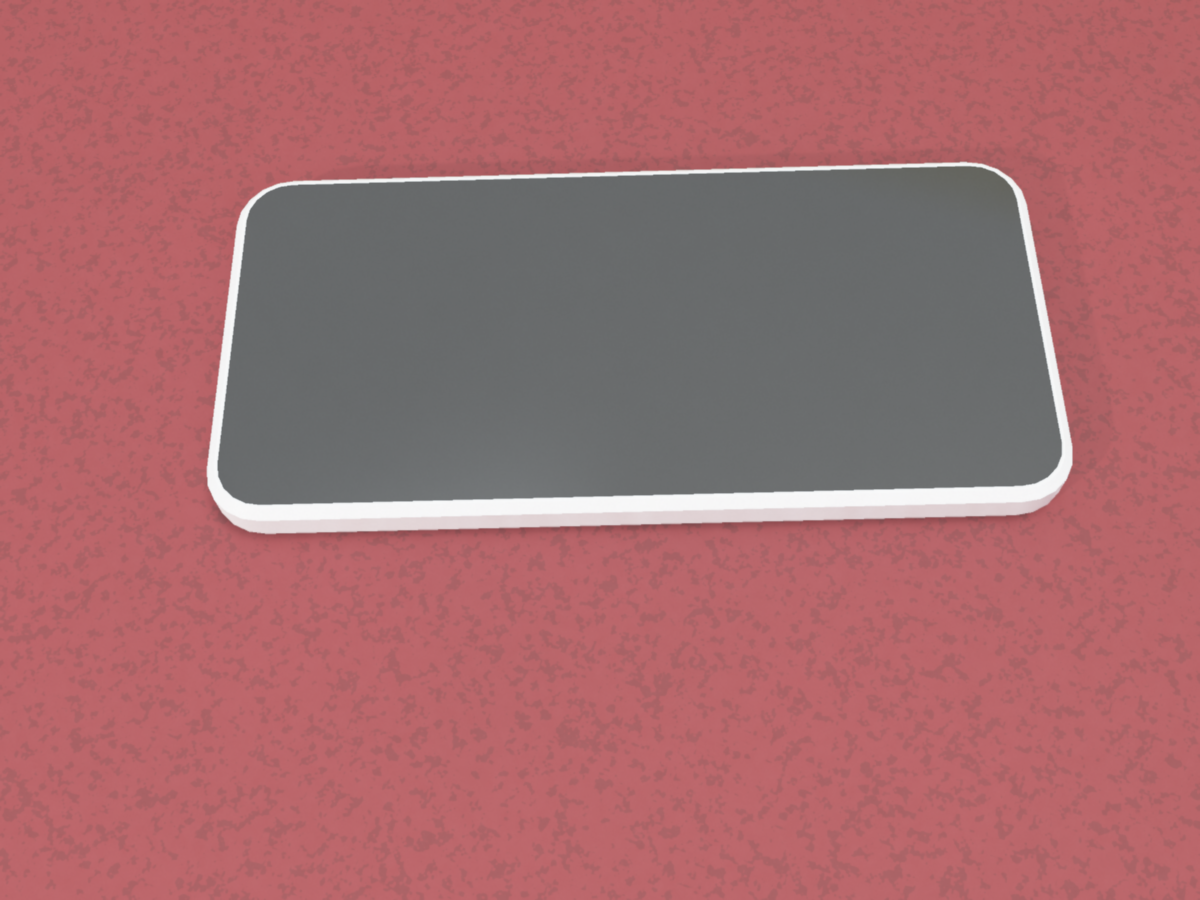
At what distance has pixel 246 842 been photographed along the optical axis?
217 millimetres

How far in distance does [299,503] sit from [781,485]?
78 millimetres

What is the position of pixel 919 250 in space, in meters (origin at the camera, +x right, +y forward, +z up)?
(0.056, 0.254, 0.035)

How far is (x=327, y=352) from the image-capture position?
0.247 m

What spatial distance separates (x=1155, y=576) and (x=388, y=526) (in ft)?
0.408

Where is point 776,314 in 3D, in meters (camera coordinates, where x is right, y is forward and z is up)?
(0.030, 0.248, 0.023)

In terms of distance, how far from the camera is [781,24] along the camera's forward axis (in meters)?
0.290

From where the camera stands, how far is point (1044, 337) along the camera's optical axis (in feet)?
0.804

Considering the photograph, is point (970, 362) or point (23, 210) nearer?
point (970, 362)

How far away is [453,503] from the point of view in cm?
23.3

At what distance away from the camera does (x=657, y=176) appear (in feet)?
0.862

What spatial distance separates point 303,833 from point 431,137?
13.3cm

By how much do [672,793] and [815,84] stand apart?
0.142 metres

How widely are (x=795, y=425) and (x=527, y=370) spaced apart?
0.046 metres

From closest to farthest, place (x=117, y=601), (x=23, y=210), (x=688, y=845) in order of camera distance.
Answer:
1. (x=688, y=845)
2. (x=117, y=601)
3. (x=23, y=210)

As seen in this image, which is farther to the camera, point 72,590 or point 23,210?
point 23,210

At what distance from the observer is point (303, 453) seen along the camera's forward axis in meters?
0.238

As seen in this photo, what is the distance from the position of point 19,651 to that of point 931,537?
0.148 m

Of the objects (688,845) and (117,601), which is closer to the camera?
(688,845)

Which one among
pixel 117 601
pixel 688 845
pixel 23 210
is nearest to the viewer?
pixel 688 845

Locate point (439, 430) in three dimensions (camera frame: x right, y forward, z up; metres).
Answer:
(-0.027, 0.239, 0.003)

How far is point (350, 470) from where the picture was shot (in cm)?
23.6

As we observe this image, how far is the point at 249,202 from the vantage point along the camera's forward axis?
0.264 meters
